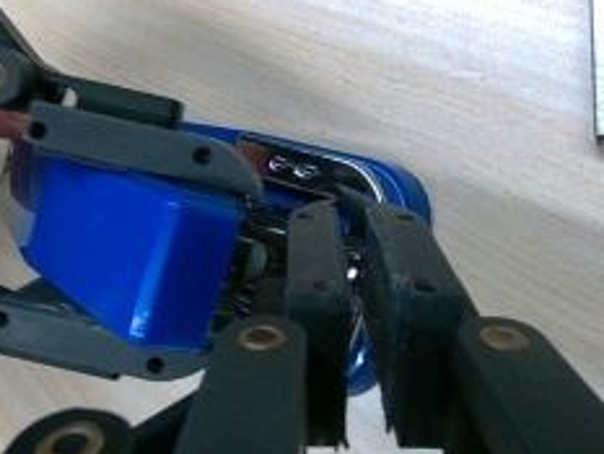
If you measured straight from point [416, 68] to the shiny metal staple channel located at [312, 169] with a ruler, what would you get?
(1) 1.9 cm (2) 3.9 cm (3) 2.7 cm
(2)

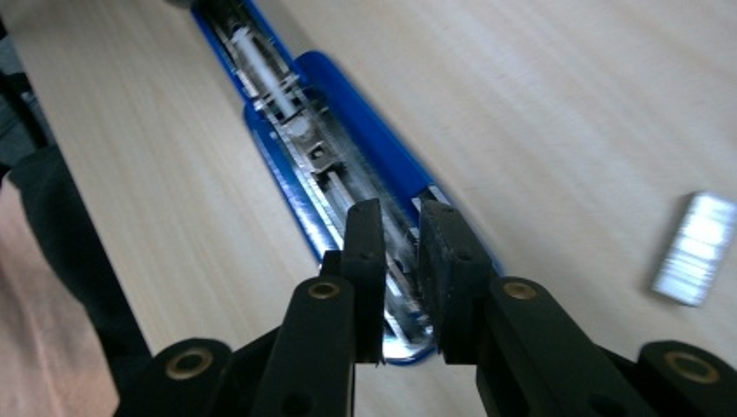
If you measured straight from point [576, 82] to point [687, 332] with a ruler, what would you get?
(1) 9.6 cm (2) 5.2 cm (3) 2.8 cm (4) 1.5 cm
(1)

